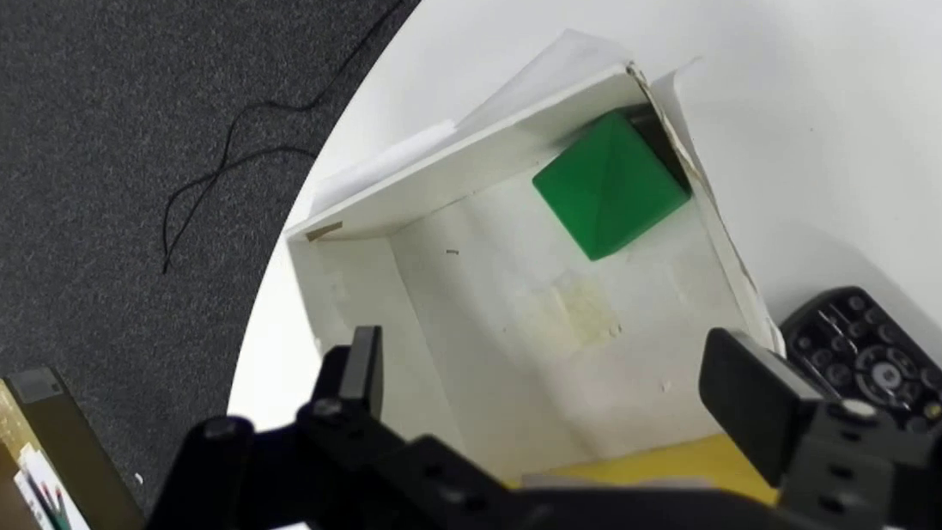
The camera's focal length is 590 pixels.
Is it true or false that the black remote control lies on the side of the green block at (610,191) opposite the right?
false

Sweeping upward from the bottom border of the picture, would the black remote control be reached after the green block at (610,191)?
no

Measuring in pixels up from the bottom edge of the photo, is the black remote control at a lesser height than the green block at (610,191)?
yes

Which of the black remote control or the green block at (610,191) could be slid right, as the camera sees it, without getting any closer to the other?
the black remote control

